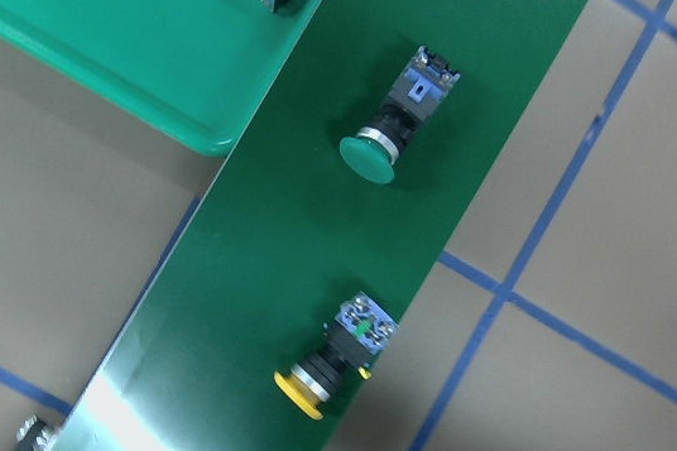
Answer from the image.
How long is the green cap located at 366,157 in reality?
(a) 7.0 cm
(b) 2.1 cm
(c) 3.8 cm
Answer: c
